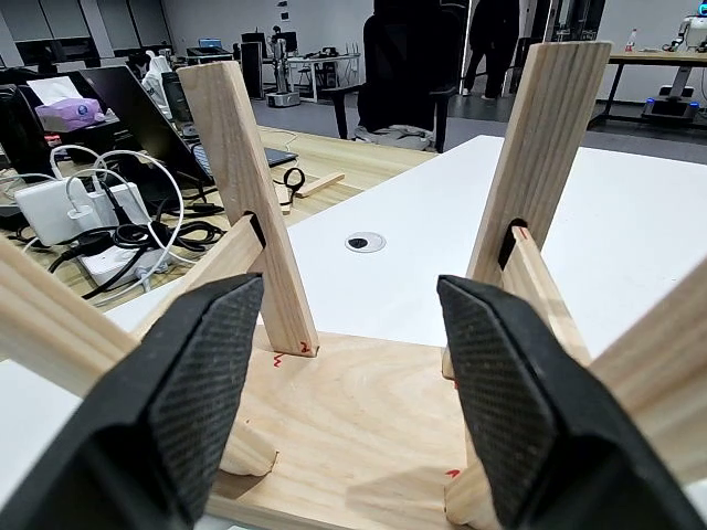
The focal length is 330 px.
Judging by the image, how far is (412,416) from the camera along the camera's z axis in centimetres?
20.6

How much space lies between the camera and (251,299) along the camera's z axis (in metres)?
0.093

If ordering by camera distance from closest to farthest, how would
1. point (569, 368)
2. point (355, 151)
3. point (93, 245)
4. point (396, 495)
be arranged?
point (569, 368) < point (396, 495) < point (93, 245) < point (355, 151)

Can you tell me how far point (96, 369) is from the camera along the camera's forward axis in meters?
0.089

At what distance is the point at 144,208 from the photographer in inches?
19.49

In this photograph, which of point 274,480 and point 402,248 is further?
point 402,248

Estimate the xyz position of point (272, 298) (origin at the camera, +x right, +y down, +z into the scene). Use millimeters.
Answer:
(-54, 15, 221)

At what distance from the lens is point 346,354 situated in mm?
251

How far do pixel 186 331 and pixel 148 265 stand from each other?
449mm

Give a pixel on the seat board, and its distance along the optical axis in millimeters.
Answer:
(354, 431), 202 millimeters

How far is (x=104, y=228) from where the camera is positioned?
1.494ft

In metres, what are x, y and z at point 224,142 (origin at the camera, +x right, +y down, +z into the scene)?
(-0.067, -0.069, 0.174)

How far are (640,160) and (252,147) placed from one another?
878 mm

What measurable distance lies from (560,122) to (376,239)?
37.0cm

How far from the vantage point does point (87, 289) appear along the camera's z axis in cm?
43.0

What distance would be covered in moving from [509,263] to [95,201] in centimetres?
52.7

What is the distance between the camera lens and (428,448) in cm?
18.9

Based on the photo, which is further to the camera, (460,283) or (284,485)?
(284,485)
